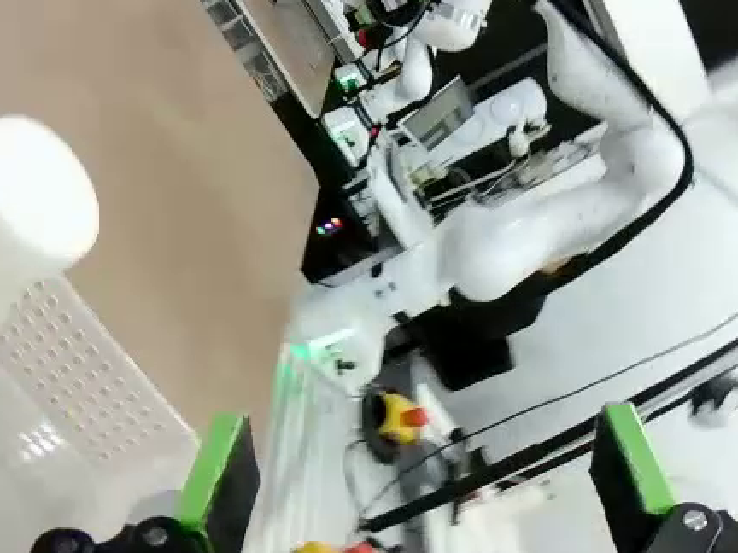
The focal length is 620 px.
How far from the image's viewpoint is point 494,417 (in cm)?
354.0

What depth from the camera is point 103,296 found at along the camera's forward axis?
438 millimetres

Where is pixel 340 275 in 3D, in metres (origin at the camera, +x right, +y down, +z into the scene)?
(-0.051, -0.001, 1.100)

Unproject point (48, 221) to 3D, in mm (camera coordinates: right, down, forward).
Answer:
(-98, -16, 171)

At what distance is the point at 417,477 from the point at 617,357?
8.320ft

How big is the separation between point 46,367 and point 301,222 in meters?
0.66

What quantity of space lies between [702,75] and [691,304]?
8.627 feet

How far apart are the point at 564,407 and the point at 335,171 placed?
75.57 inches

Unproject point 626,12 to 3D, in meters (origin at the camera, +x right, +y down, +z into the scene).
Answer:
(2.091, -2.178, 4.456)

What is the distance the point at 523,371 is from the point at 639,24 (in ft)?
10.17

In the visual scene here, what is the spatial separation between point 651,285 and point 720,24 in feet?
8.90

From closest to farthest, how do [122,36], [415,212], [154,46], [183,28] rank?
[122,36] → [154,46] → [183,28] → [415,212]

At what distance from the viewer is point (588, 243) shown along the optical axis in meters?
0.98

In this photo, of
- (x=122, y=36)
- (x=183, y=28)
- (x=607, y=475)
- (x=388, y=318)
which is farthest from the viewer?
(x=388, y=318)

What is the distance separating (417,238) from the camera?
245.2cm

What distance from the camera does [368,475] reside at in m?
1.07

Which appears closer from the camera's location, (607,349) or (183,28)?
(183,28)

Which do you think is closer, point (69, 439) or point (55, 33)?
point (69, 439)

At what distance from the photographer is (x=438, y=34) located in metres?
0.90

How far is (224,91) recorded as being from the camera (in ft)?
2.98

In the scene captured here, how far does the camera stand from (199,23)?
0.94m

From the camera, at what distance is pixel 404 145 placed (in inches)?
123.24

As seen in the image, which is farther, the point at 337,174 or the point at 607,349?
the point at 607,349
